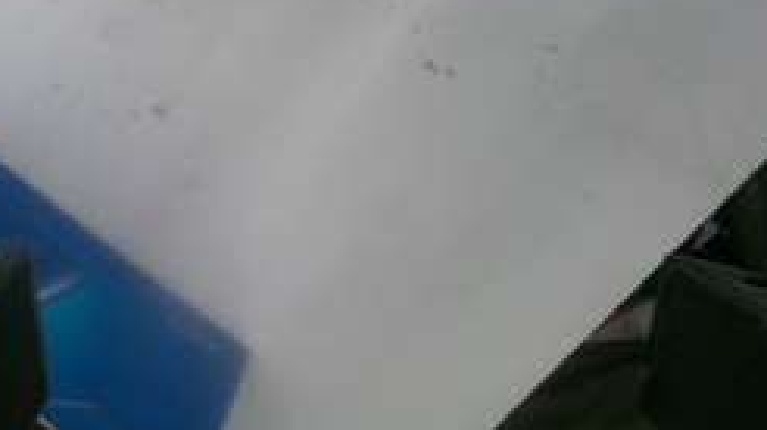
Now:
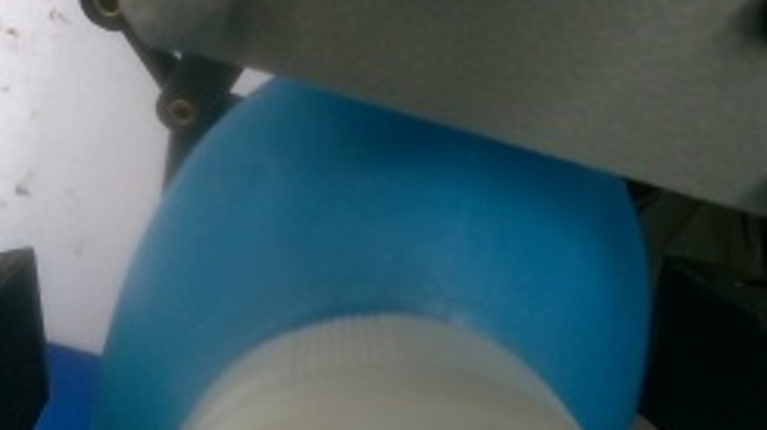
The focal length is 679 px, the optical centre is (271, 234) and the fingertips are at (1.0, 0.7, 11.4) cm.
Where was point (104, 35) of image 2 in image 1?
[297, 7]
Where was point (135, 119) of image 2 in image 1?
[290, 90]
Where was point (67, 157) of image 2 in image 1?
[214, 98]
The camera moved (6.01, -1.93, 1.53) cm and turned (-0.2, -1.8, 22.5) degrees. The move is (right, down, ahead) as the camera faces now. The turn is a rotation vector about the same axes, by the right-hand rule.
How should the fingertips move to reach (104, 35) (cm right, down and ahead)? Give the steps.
Match in image 1: (297, 7)
Lens distortion: small
Without the rotation = (297, 7) rotated by (0.2, 1.8, -22.5) degrees = (228, 8)
Disparity in x = 228 - 104 = 124 px
Pixels from centre = 228 - 271 = -43 px
Depth = (focal length × move right - pixels from centre × move ahead) / disparity = (679 × 6.01 - (-43) × 1.53) / 124 = (4080.79 - (-65.79)) / 124 = 4146.58 / 124 = 33.4 cm
Right of the camera = (x - centre x) × depth / focal length = (104 - 271) × 33.4 / 679 = -8.2 cm
Down from the camera = (y - centre y) × depth / focal length = (35 - 234) × 33.4 / 679 = -9.8 cm
From the fingertips = (right, down, depth) - fingertips = (-8.2, -9.8, 33.4) - (1.0, 0.7, 11.4) = (-9.2, -10.5, 22.0) cm
Would the fingertips close on that exact spot? no
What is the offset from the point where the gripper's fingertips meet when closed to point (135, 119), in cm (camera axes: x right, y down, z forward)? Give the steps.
Match in image 1: (290, 90)
Lens distortion: small
Without the rotation = (290, 90) rotated by (0.2, 1.8, -22.5) degrees = (254, 87)
Disparity in x = 254 - 135 = 119 px
Pixels from centre = 254 - 271 = -17 px
Depth = (focal length × move right - pixels from centre × move ahead) / disparity = (679 × 6.01 - (-17) × 1.53) / 119 = (4080.79 - (-26.01)) / 119 = 4106.8 / 119 = 34.5 cm
Right of the camera = (x - centre x) × depth / focal length = (135 - 271) × 34.5 / 679 = -6.9 cm
Down from the camera = (y - centre y) × depth / focal length = (119 - 234) × 34.5 / 679 = -5.8 cm
From the fingertips = (right, down, depth) - fingertips = (-6.9, -5.8, 34.5) - (1.0, 0.7, 11.4) = (-7.9, -6.5, 23.1) cm
Would the fingertips close on that exact spot? no
